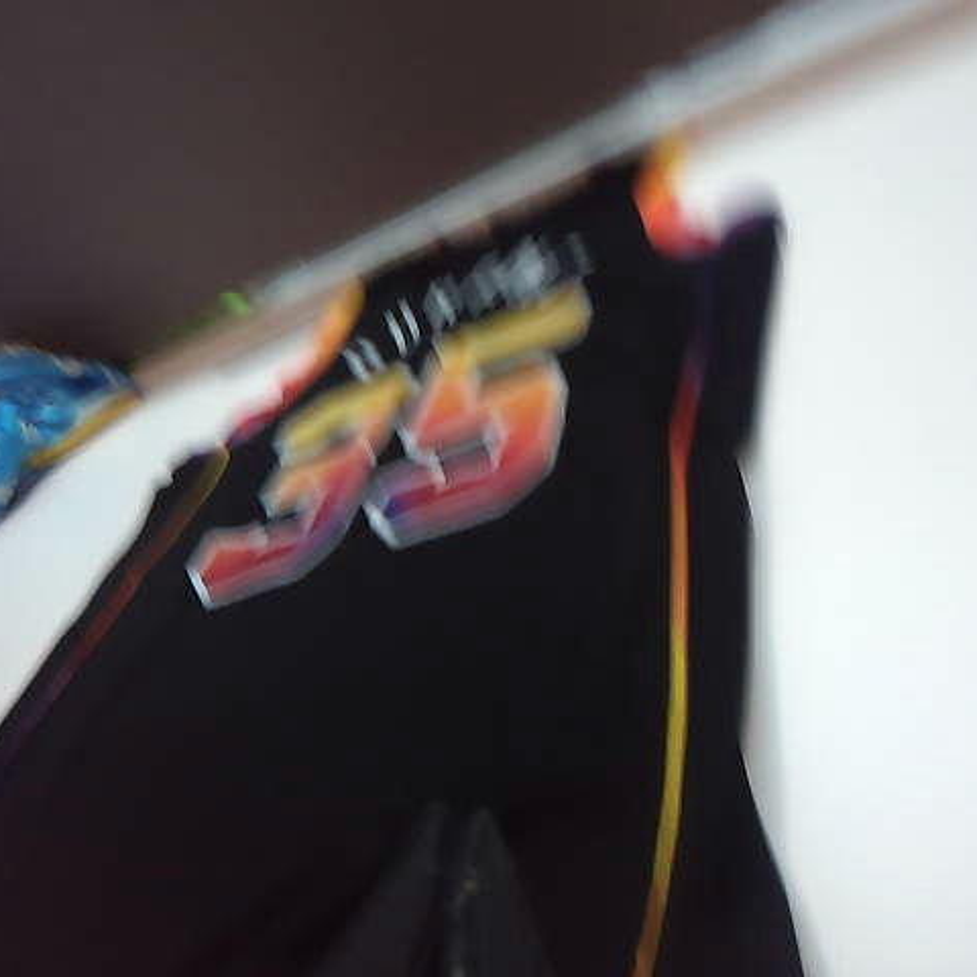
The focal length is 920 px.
<question>quick check: the basketball jersey left or right of the tool tip
A: left
B: right</question>
<answer>A</answer>
<question>Estimate how much forward motion is left before the fingertips draw level with the basketball jersey.
A: 90.8 centimeters
B: 21.8 centimeters
C: 185.5 centimeters
D: 44.5 centimeters</question>
<answer>B</answer>
